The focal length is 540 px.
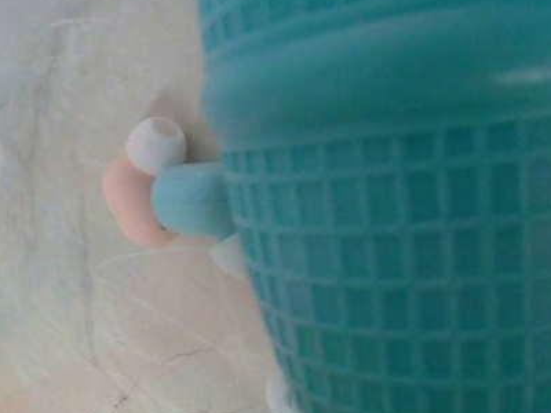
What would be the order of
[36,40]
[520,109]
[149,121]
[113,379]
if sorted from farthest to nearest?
[113,379], [36,40], [149,121], [520,109]

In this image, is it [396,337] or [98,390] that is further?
[98,390]

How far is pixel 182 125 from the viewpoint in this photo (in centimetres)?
11.7

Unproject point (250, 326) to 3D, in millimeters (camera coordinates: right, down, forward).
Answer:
(-6, 27, 120)

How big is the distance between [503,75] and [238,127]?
0.026m

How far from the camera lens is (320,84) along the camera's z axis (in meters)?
0.048

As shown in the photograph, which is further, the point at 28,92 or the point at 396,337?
the point at 28,92

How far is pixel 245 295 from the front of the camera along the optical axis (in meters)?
0.119

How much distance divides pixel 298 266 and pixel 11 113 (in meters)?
0.147

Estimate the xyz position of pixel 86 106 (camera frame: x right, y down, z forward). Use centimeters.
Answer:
(-4.8, -2.5, 14.2)

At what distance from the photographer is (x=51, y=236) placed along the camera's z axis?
0.177 metres

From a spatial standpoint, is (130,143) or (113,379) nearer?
(130,143)

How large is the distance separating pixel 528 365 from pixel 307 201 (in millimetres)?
25

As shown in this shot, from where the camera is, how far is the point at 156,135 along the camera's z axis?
0.111 metres

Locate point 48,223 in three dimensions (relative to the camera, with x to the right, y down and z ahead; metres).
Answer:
(-0.072, 0.006, 0.176)

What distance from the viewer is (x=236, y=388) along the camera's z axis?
13.1 centimetres

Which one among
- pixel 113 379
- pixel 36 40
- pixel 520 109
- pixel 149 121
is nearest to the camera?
pixel 520 109

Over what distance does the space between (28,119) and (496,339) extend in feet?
0.508

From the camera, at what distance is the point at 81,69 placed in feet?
0.452

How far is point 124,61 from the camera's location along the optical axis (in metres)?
0.125

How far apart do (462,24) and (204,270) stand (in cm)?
9.3

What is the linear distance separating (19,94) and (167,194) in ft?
0.274

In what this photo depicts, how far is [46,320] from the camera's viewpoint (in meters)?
0.203
